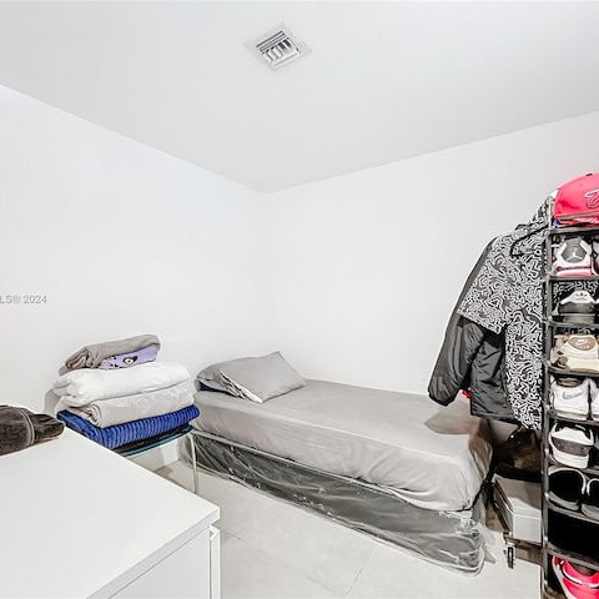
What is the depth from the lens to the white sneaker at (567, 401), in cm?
125.6
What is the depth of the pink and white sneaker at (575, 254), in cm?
127.1
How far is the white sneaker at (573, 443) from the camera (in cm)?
125.5
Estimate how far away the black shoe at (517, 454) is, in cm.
189.1
